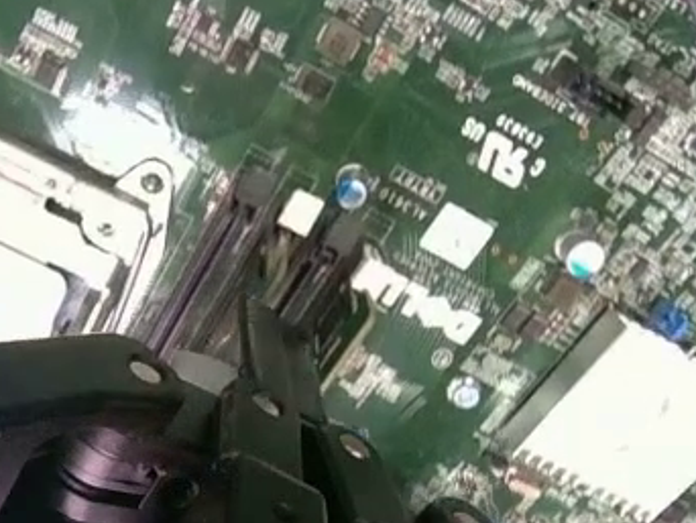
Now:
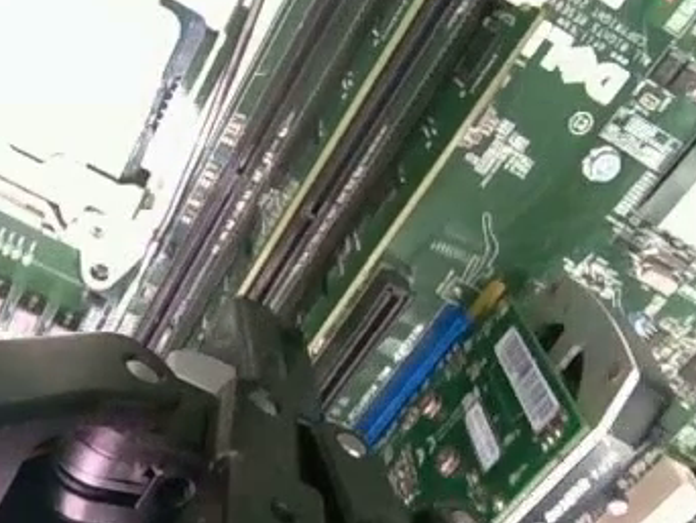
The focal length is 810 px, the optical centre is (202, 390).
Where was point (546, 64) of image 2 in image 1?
[405, 311]
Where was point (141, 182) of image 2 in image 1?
hidden
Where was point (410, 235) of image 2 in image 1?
hidden
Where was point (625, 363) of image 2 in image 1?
out of view
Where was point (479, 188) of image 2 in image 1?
[353, 408]
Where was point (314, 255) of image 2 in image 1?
hidden
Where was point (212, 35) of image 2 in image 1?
[96, 293]
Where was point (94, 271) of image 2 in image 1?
hidden
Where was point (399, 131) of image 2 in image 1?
hidden
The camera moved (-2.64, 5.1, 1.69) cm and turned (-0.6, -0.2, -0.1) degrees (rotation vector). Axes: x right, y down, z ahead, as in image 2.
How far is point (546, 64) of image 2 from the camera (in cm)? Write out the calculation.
Same point in image 1: (405, 311)
Lens distortion: small
Corrected for the turn = (405, 311) rotated by (0.6, 0.2, 0.1) degrees = (408, 303)
Parallax in y = 303 - 64 = 239 px
Pixels from centre = 303 - 390 = -87 px
Depth = (focal length × move down - pixels from centre × move ahead) / parallax = (810 × 5.1 - (-87) × 1.69) / 239 = (4131 - (-147.03)) / 239 = 4278.03 / 239 = 17.9 cm
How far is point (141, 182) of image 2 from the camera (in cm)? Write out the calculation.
Same point in image 1: hidden, so can't triangulate
Depth by eye ≈ 19.4 cm
